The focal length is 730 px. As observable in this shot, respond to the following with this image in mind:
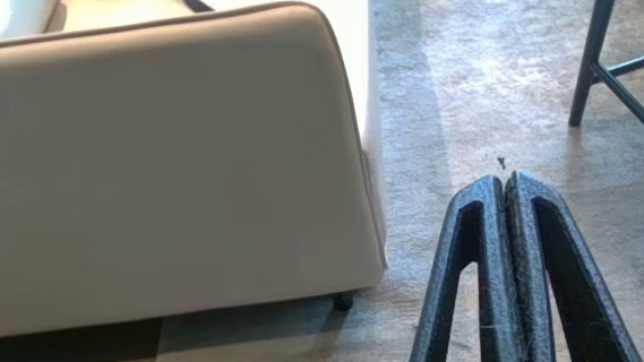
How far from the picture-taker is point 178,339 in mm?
1356

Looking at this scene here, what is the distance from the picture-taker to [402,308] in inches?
51.08

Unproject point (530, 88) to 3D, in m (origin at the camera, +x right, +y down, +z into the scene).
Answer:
(0.473, -0.209, 1.622)

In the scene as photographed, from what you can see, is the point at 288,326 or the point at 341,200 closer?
the point at 341,200

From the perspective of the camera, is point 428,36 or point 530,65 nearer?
point 530,65

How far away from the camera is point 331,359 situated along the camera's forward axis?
126.0 cm

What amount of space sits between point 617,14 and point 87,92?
1340 millimetres

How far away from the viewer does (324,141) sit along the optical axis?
3.092 ft

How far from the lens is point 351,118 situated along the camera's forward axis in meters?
0.933

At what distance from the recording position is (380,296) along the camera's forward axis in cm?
132.6

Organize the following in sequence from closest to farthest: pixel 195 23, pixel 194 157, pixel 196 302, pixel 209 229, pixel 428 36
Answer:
pixel 195 23
pixel 194 157
pixel 209 229
pixel 196 302
pixel 428 36

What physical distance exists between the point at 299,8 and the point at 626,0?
1260mm

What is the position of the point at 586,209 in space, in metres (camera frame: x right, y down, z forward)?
(0.514, 0.056, 1.358)

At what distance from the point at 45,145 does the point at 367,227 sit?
427mm

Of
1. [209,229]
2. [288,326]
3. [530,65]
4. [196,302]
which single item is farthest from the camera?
[530,65]

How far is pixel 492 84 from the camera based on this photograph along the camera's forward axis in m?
1.656

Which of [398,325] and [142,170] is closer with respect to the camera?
[142,170]

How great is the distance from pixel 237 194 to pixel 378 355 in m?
0.422

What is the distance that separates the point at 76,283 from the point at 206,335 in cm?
27.6

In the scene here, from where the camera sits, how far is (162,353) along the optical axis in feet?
4.397

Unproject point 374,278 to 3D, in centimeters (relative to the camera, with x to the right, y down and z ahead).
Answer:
(8.5, 15.8, 116.4)

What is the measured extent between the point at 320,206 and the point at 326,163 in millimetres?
88

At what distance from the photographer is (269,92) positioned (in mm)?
885
